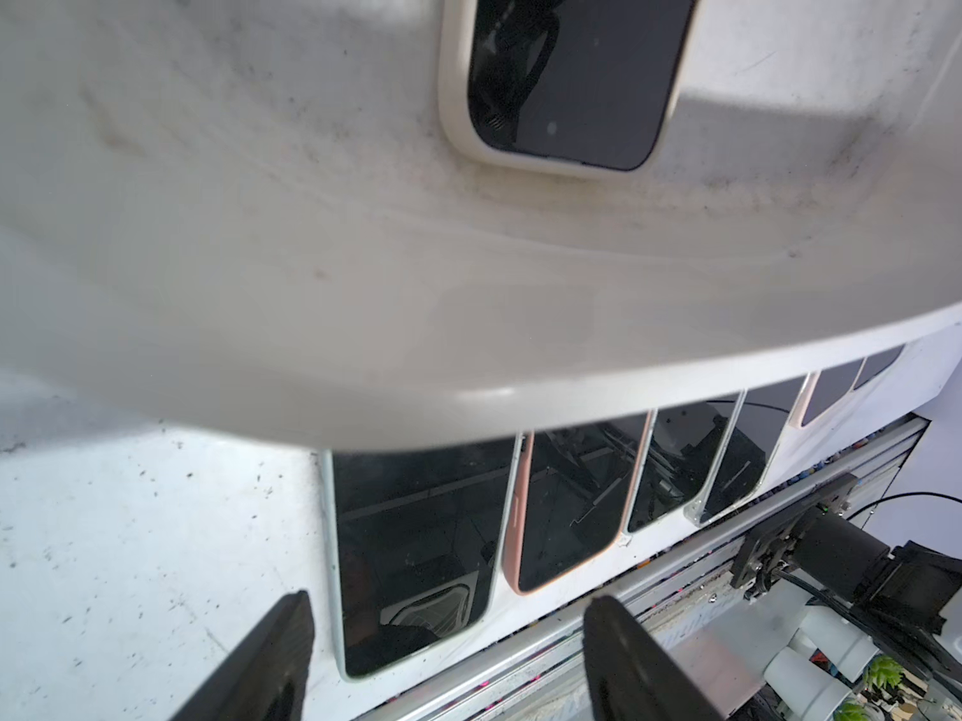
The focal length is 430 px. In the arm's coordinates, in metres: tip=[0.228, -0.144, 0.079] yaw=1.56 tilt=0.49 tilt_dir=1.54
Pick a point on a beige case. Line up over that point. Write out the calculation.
Beige case: pixel (458, 136)
Spot straight below the gripper: (367, 459)
Gap right in the image ≈ 0.031 m
Gap up in the image ≈ 0.089 m
Image right, in the arm's axes = (cos(yaw), sin(yaw)) = (cos(1.56), sin(1.56)) = (0.011, 1.000)
Image up, in the arm's axes = (-sin(yaw), cos(yaw)) = (-1.000, 0.011)
Move = gap right · image right + gap up · image up = 0.031 · (0.011, 1.000) + 0.089 · (-1.000, 0.011) = (-0.089, 0.032) m
Target = tip + move = (0.228, -0.144) + (-0.089, 0.032) = (0.139, -0.112) m
Length of the move = √((-0.089)² + 0.032²) = 0.095 m
Lined up before moving (within 0.02 m)? 0.095 ≥ 0.02, so no
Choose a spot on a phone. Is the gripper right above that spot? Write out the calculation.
Phone: pixel (560, 78)
Spot straight below the gripper: (367, 459)
Gap right in the image ≈ 0.062 m
Gap up in the image ≈ 0.102 m
Image right, in the arm's axes = (cos(yaw), sin(yaw)) = (cos(1.56), sin(1.56)) = (0.011, 1.000)
Image up, in the arm's axes = (-sin(yaw), cos(yaw)) = (-1.000, 0.011)
Move = gap right · image right + gap up · image up = 0.062 · (0.011, 1.000) + 0.102 · (-1.000, 0.011) = (-0.101, 0.063) m
Target = tip + move = (0.228, -0.144) + (-0.101, 0.063) = (0.127, -0.081) m
Length of the move = √((-0.101)² + 0.063²) = 0.119 m
Lined up (within 0.02 m)? 0.119 ≥ 0.02, so no
